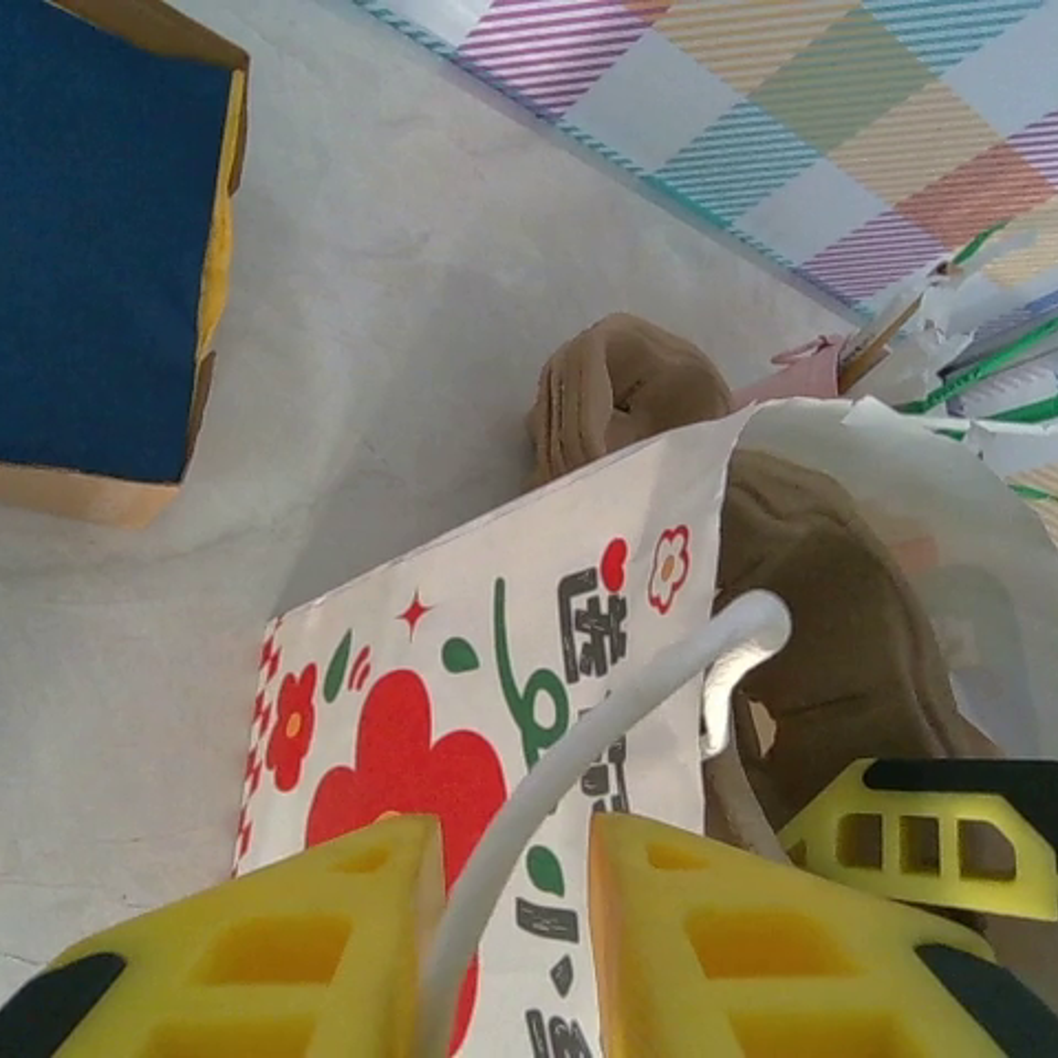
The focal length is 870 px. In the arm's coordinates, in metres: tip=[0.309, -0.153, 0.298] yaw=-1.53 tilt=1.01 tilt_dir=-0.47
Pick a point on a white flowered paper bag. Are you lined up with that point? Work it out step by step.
White flowered paper bag: pixel (419, 684)
Spot straight below the gripper: (19, 866)
Gap right in the picture ≈ 0.051 m
Gap up in the picture ≈ 0.042 m
Picture right, in the arm's axes = (cos(yaw), sin(yaw)) = (cos(-1.53), sin(-1.53)) = (0.041, -0.999)
Picture up, in the arm's axes = (-sin(yaw), cos(yaw)) = (0.999, 0.041)
Move = gap right × picture right + gap up × picture up = 0.051 × (0.041, -0.999) + 0.042 × (0.999, 0.041) = (0.044, -0.049) m
Goal = tip + move = (0.309, -0.153) + (0.044, -0.049) = (0.353, -0.202) m
Length of the move = √(0.044² + (-0.049)²) = 0.066 m
Lined up (within 0.02 m)? 0.066 ≥ 0.02, so no
